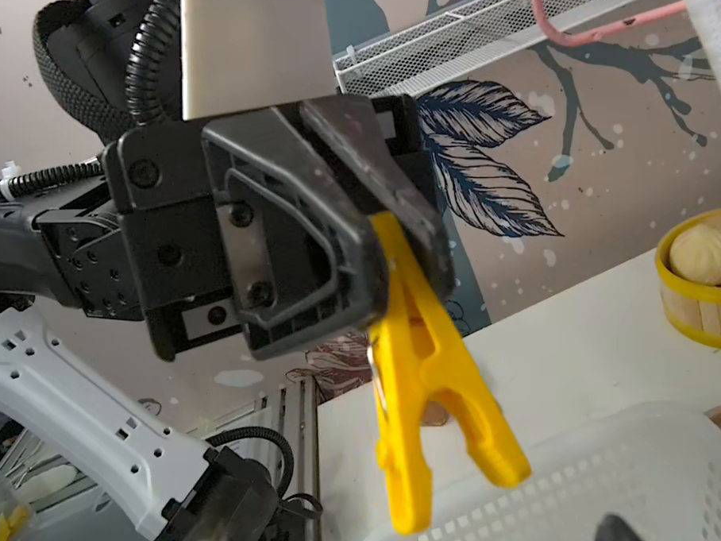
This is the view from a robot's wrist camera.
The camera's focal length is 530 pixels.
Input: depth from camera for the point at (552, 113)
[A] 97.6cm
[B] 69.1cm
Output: B
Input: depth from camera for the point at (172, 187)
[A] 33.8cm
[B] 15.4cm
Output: B
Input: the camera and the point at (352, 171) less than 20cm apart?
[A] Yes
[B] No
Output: A
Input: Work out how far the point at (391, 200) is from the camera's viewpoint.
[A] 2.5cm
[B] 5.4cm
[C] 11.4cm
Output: C
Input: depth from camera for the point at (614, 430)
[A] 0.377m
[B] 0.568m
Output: A
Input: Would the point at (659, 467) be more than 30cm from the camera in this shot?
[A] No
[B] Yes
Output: B
